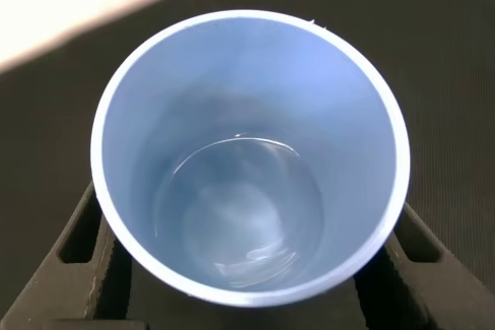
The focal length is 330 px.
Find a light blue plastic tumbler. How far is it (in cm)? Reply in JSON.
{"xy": [250, 145], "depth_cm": 13.1}
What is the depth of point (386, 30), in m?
0.260
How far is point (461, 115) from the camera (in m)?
0.224
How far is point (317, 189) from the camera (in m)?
0.118
